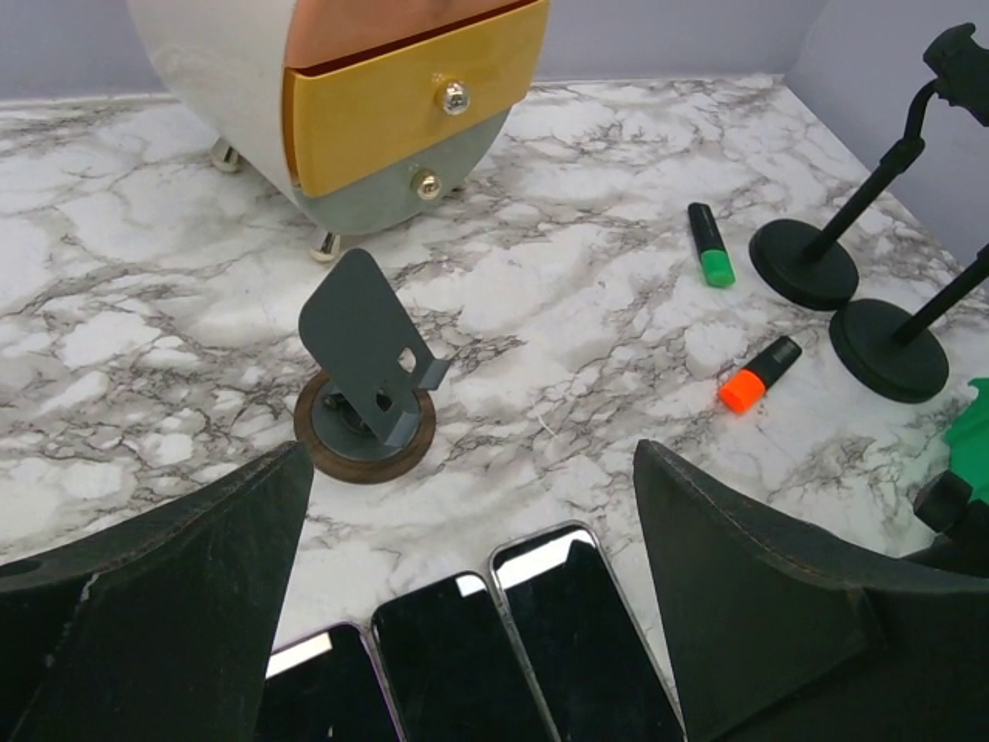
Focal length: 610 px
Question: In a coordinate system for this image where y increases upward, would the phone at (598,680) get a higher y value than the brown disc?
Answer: no

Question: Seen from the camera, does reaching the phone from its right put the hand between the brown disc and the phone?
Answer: no

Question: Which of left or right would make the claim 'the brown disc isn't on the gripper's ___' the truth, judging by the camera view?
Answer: right

